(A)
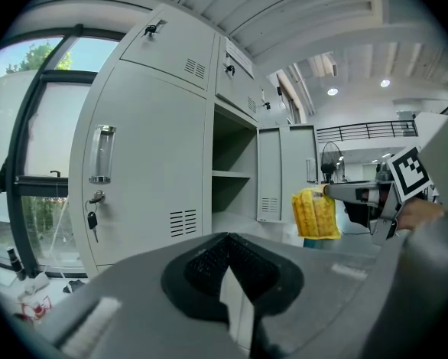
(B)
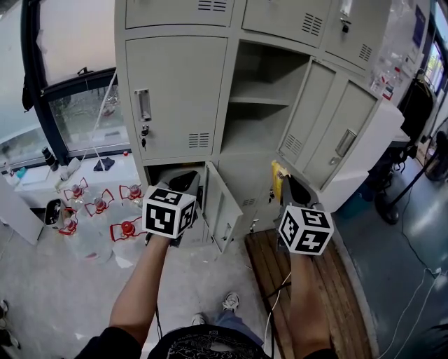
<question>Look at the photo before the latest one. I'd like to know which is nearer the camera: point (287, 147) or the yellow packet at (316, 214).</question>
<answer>the yellow packet at (316, 214)</answer>
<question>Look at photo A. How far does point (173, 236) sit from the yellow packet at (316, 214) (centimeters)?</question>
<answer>32.1 centimeters</answer>
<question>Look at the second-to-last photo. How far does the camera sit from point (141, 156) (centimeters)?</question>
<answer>19.8 centimeters</answer>
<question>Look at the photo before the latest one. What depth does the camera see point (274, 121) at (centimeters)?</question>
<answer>62.9 centimeters</answer>
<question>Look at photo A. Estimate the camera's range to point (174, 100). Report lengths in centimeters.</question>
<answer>23.7 centimeters</answer>
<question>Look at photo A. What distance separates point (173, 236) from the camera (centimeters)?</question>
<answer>24.0 centimeters</answer>
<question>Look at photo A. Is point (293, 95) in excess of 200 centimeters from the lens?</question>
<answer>yes</answer>
